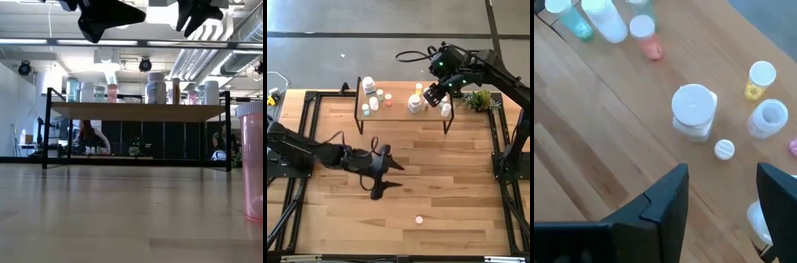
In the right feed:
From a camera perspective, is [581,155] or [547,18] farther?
[581,155]

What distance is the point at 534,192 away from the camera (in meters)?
0.483

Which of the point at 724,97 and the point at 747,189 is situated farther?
the point at 724,97

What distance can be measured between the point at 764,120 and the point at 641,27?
0.164 meters

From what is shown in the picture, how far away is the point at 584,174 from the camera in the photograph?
0.471 metres

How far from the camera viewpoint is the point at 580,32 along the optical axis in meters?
0.334

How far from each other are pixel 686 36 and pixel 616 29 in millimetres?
90

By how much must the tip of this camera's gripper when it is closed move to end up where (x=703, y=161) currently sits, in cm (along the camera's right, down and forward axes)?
(1.9, 1.8, 17.8)

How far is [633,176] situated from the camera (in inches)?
17.83

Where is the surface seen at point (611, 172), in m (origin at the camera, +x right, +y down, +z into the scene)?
(-0.097, 0.077, 0.462)

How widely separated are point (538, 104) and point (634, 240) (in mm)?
537

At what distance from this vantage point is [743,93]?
0.290 m

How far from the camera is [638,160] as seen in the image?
0.456 metres

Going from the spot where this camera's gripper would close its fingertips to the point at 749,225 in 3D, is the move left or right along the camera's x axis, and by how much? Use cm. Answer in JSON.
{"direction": "right", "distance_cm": 6.8}

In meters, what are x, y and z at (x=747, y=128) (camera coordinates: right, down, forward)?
(0.102, -0.004, 0.280)

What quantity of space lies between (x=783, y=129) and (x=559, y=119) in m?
0.418

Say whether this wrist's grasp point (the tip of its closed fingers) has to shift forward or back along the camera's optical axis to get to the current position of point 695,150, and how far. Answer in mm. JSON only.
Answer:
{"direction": "forward", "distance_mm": 183}

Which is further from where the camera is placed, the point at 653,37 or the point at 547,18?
the point at 547,18

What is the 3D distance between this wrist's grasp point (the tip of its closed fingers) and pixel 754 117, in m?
0.146

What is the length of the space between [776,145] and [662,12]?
0.777 ft

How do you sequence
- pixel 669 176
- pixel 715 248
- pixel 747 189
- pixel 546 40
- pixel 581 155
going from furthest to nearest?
1. pixel 546 40
2. pixel 581 155
3. pixel 715 248
4. pixel 747 189
5. pixel 669 176

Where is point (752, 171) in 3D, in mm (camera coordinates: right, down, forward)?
(104, 48, 271)

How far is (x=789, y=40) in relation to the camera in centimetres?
129.5

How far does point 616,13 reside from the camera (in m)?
0.295

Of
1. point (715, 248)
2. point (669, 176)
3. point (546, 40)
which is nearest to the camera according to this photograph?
point (669, 176)

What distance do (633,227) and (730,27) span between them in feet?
1.057

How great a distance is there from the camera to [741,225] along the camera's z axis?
26.1 cm
